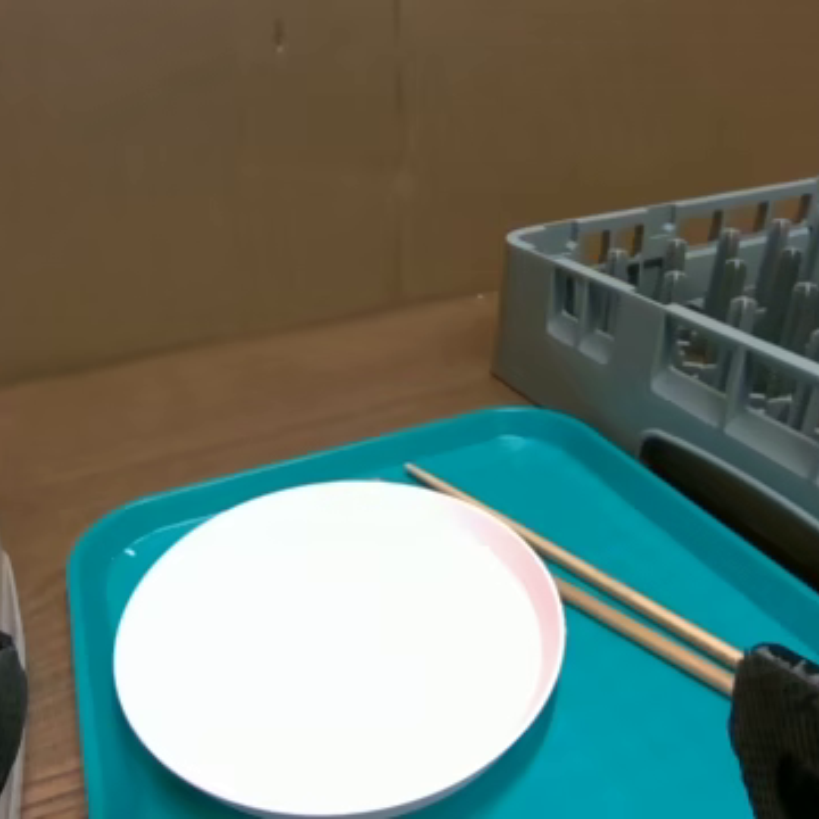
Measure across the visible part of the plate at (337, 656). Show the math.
Real span ~ 18.0 cm
Opposite edges: (114, 649), (563, 649)
Apparent span = 563 - 114 = 449 px
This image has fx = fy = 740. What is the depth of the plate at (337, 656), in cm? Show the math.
Depth = focal length * real span / apparent span = 740 * 18.0 / 449 = 29.7 cm
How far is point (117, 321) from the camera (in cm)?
58.3
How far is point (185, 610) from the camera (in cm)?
32.6
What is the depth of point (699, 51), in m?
0.693
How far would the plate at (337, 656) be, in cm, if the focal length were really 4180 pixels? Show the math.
Depth = focal length * real span / apparent span = 4180 * 18.0 / 449 = 167.6 cm
